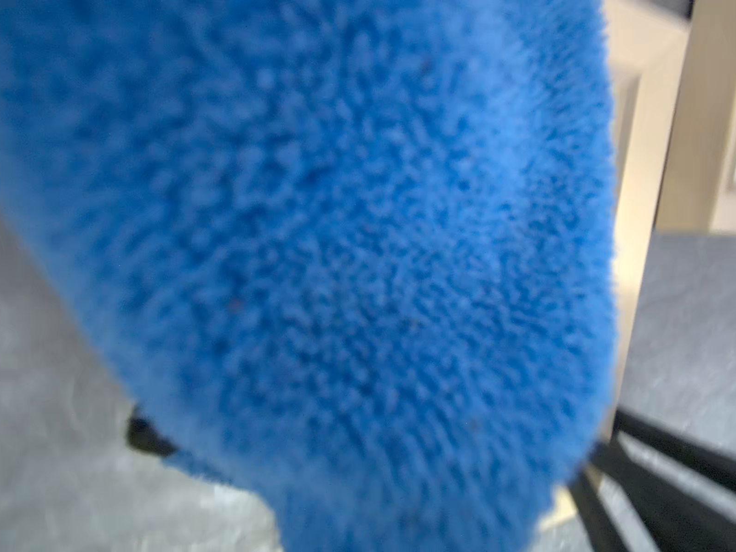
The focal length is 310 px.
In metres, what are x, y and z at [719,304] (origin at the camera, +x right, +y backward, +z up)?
(0.210, -0.173, -0.016)

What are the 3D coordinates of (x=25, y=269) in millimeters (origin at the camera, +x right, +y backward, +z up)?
(-89, -85, 2)

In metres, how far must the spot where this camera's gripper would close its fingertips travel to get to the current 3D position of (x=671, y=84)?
0.17

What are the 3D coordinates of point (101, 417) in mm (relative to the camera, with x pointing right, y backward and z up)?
(-78, -96, -39)

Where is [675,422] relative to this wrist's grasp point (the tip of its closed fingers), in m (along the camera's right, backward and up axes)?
(0.186, -0.087, -0.036)

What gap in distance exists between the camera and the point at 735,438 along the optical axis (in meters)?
0.21

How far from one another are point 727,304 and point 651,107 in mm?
145

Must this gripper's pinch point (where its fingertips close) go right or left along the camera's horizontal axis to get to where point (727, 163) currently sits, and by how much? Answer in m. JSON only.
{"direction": "right", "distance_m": 0.150}

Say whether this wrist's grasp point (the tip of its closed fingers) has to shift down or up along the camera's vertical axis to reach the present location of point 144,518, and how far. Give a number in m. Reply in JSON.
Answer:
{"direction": "down", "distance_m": 0.024}

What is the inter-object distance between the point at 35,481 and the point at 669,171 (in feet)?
0.86

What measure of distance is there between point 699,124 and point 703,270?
0.260ft

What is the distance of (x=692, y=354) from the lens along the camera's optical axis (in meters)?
0.17

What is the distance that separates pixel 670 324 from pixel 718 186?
0.238 ft

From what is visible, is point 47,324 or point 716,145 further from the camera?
point 716,145

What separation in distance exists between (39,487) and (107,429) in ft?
0.07

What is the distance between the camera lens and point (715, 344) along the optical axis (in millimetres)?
180

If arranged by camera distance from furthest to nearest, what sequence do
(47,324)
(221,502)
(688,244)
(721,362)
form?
(721,362) > (688,244) > (221,502) > (47,324)

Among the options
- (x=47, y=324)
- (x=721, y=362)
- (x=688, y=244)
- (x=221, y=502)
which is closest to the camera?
(x=47, y=324)

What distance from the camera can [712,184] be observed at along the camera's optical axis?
12.7 cm

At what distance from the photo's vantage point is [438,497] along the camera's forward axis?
0.159 feet

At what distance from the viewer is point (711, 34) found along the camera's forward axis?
0.397 ft

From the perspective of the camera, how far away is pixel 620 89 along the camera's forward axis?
0.11 meters

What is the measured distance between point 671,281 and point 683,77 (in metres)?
0.09

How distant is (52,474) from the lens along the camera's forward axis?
0.309 ft

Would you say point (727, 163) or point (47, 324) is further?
point (727, 163)

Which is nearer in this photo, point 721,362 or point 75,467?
point 75,467

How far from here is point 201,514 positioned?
108 millimetres
